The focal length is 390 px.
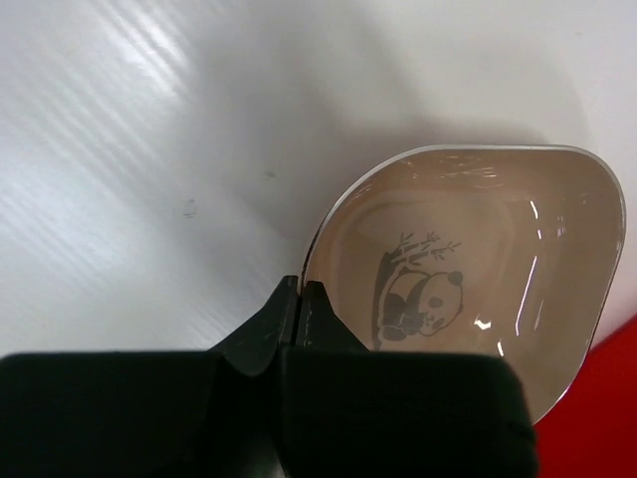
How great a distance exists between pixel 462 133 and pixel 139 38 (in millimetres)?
125

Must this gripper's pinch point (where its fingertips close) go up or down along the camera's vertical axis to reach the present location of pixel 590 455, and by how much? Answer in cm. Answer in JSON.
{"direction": "down", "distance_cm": 9.0}

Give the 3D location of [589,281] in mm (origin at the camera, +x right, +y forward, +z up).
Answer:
(129, 184, -18)

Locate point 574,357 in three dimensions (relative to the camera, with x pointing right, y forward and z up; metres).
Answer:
(0.129, 0.195, -0.057)

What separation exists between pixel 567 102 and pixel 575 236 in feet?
0.198

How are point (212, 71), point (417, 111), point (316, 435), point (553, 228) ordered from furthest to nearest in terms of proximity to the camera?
point (553, 228) > point (417, 111) > point (212, 71) > point (316, 435)

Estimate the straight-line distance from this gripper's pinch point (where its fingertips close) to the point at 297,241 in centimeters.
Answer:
2.4

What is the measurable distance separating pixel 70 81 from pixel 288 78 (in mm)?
72

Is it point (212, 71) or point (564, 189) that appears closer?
point (212, 71)

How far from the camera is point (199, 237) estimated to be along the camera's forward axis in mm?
156

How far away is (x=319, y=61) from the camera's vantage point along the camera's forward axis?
0.140 metres

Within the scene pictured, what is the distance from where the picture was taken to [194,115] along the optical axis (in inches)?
5.43

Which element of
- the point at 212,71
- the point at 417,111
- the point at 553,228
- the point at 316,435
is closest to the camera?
the point at 316,435

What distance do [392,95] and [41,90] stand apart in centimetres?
12.1

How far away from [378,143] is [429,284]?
6.8 centimetres

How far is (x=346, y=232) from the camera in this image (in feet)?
0.536

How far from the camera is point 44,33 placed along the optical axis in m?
0.120

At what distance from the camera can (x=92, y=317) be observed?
0.159m

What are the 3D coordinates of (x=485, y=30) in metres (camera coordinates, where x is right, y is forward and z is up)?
(0.064, 0.148, 0.081)

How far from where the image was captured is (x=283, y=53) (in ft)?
0.448

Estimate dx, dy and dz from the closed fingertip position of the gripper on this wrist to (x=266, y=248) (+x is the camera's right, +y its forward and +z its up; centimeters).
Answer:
(-1.6, 1.4, 1.4)

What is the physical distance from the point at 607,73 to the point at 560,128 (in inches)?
1.11

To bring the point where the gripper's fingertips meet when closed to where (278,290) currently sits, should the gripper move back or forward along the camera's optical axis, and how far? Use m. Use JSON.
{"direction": "back", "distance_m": 0.022}

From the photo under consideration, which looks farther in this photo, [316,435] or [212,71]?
[212,71]

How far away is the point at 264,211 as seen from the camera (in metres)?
0.157

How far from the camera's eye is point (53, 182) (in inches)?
5.38

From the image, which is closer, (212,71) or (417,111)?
(212,71)
